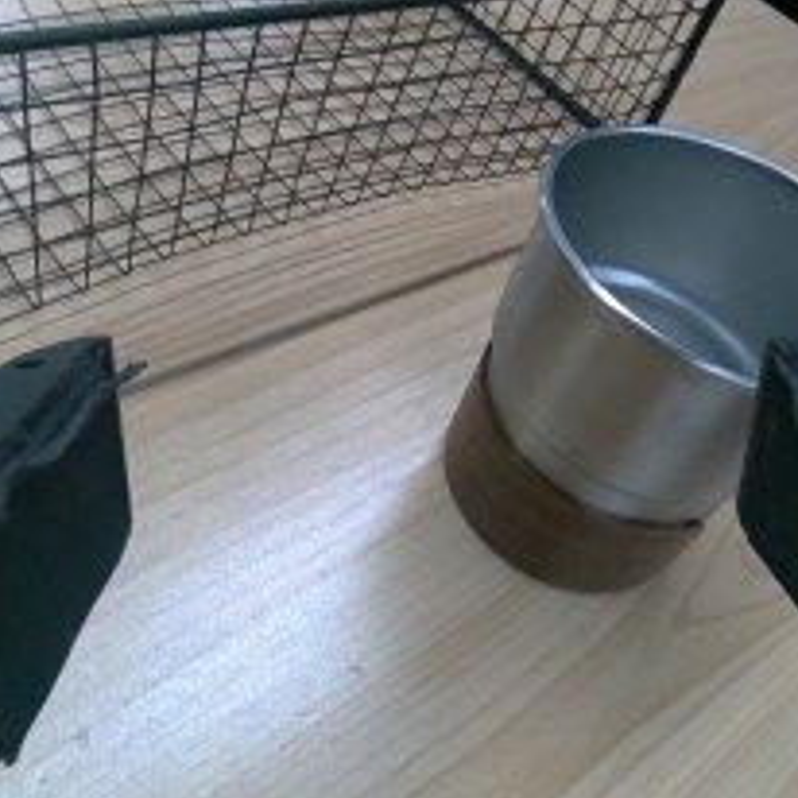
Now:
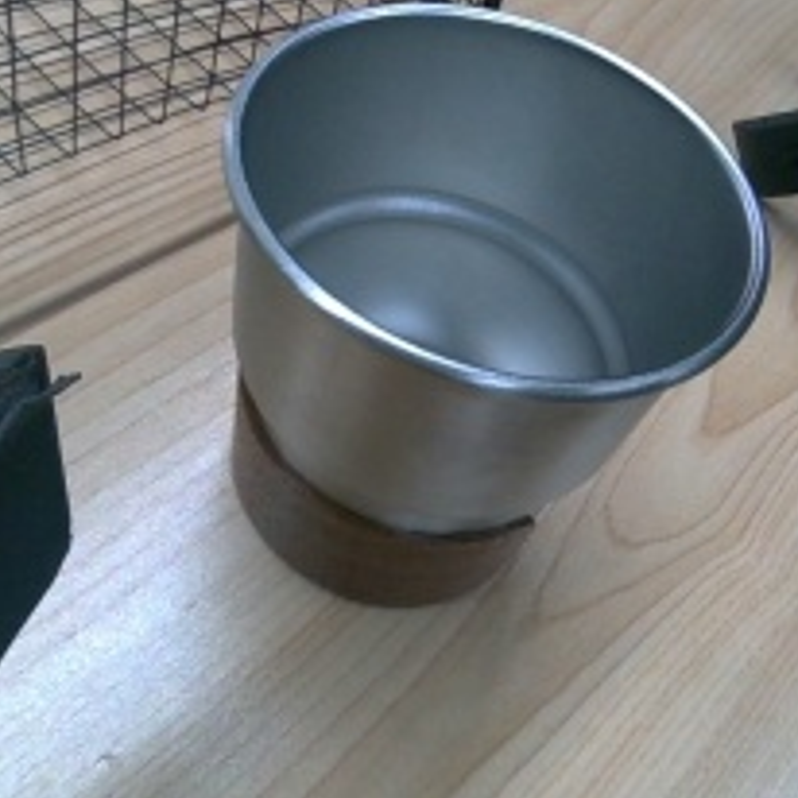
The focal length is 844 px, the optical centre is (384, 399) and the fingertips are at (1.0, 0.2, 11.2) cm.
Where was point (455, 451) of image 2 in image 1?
[667, 433]
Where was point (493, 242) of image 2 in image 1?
[673, 310]
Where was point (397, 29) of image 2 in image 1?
[637, 142]
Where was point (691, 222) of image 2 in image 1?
out of view
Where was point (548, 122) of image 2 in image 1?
[739, 224]
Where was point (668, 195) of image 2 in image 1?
out of view
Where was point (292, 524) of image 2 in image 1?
[503, 507]
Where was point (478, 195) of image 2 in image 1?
[667, 274]
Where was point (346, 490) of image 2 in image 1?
[564, 473]
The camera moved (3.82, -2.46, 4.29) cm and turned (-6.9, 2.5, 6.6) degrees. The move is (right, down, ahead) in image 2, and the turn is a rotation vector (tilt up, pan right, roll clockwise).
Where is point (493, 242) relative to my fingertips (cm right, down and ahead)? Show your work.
Same point in image 1: (673, 310)
Lens distortion: small
With the camera's turn undone = (673, 310) rotated by (6.9, -2.5, -6.6) degrees = (620, 176)
Disparity in x = 620 - 493 = 127 px
Pixels from centre = 620 - 384 = 236 px
Depth = (focal length * move right - pixels from centre * move ahead) / disparity = (844 * 3.82 - 236 * 4.29) / 127 = (3224.08 - 1012.44) / 127 = 2211.64 / 127 = 17.4 cm
Right of the camera = (x - centre x) * depth / focal length = (493 - 384) * 17.4 / 844 = 2.2 cm
Down from the camera = (y - centre y) * depth / focal length = (242 - 399) * 17.4 / 844 = -3.2 cm
Offset = (right, down, depth) - fingertips = (2.2, -3.2, 17.4) - (1.0, 0.2, 11.2) = (1.2, -3.4, 6.2) cm
Between the fingers? no
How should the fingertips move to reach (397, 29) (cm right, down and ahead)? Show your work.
Same point in image 1: (637, 142)
Lens distortion: small
With the camera's turn undone = (637, 142) rotated by (6.9, -2.5, -6.6) degrees = (570, 3)
Disparity in x = 570 - 397 = 173 px
Pixels from centre = 570 - 384 = 186 px
Depth = (focal length * move right - pixels from centre * move ahead) / disparity = (844 * 3.82 - 186 * 4.29) / 173 = (3224.08 - 797.94) / 173 = 2426.14 / 173 = 14.0 cm
Right of the camera = (x - centre x) * depth / focal length = (397 - 384) * 14.0 / 844 = 0.2 cm
Down from the camera = (y - centre y) * depth / focal length = (29 - 399) * 14.0 / 844 = -6.1 cm
Offset = (right, down, depth) - fingertips = (0.2, -6.1, 14.0) - (1.0, 0.2, 11.2) = (-0.8, -6.3, 2.8) cm
Between the fingers? no
